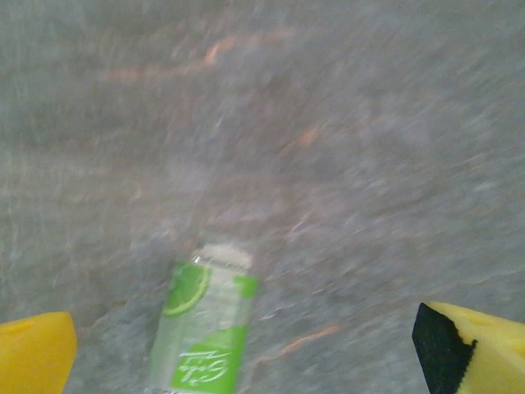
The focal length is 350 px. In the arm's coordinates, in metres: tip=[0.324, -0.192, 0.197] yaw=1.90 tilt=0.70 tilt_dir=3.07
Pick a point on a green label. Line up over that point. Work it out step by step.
Green label: at (206, 368)
Going straight down, the gripper lands at: (181, 287)
Error right in the picture ≈ 0.015 m
Error up in the picture ≈ -0.047 m
Picture right, in the arm's axes = (cos(yaw), sin(yaw)) = (cos(1.90), sin(1.90)) = (-0.323, 0.946)
Picture up, in the arm's axes = (-sin(yaw), cos(yaw)) = (-0.946, -0.323)
Move = error right × picture right + error up × picture up = 0.015 × (-0.323, 0.946) + (-0.047) × (-0.946, -0.323) = (0.040, 0.029) m
New position = tip + move = (0.324, -0.192) + (0.040, 0.029) = (0.364, -0.163) m
Length of the move = √(0.040² + 0.029²) = 0.049 m
Lined up to begin with (within 0.02 m)? 0.049 ≥ 0.02, so no
